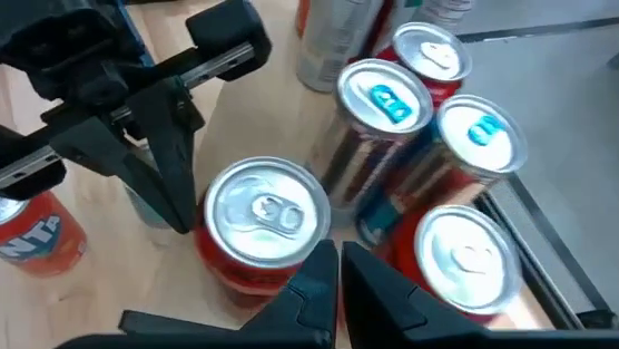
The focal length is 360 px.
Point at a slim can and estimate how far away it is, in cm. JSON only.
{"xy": [468, 151], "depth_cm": 19.0}
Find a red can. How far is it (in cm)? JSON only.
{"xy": [426, 48], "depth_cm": 23.9}
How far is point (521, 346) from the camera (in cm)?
3.4
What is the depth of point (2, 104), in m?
0.44
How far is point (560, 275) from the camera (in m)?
1.55
